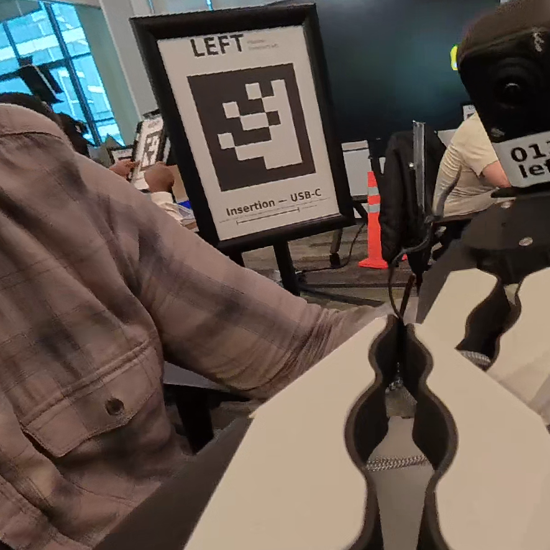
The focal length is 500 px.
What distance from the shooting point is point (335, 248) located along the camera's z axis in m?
4.292

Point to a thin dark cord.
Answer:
(407, 293)

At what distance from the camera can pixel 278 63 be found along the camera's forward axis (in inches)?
32.22

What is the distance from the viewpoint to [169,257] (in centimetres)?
48.9

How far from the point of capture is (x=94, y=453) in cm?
42.0

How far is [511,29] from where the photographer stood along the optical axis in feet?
0.628

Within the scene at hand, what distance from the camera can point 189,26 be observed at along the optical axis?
2.597ft

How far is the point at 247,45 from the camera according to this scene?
0.809 meters
